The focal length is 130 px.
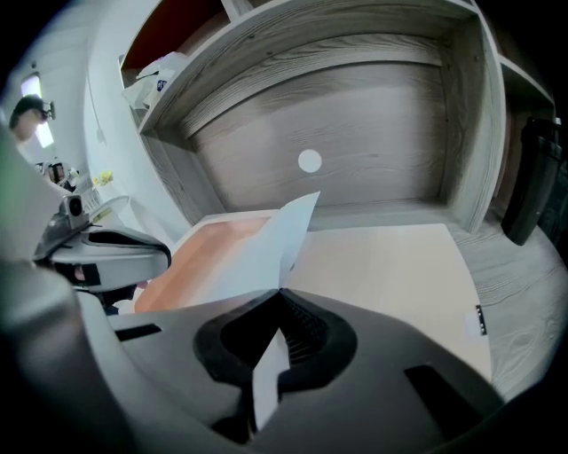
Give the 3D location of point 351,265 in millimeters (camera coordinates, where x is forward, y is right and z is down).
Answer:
(171, 96, 57)

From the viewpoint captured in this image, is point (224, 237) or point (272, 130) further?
point (224, 237)

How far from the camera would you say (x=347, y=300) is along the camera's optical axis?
139 mm

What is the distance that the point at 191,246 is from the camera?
263 millimetres

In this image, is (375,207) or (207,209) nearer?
(375,207)

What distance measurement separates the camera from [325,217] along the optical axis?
28.4 centimetres

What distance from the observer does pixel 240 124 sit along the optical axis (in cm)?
24.9

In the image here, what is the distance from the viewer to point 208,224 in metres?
0.295

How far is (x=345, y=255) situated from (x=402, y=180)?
213mm

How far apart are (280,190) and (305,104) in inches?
7.70

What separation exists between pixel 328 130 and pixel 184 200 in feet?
1.232

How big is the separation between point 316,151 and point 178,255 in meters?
0.356

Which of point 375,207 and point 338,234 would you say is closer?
point 338,234

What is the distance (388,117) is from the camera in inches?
6.40

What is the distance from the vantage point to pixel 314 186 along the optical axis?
298mm

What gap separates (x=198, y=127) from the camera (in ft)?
0.869

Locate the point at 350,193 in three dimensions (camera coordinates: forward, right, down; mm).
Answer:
(280, 152, -70)

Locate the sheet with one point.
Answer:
(258,253)
